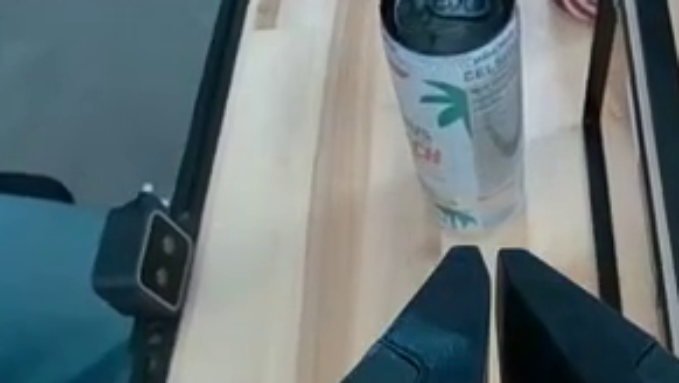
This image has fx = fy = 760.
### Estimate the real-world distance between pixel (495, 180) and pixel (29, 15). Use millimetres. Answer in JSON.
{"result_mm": 1763}

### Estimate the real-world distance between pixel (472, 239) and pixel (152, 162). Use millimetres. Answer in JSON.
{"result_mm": 1236}

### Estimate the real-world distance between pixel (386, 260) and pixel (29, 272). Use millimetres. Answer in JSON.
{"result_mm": 432}

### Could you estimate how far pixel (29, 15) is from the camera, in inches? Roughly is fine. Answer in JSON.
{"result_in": 74}

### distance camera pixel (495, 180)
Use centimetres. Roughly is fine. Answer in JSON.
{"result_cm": 37}

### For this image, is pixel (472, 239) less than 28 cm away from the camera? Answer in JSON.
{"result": false}

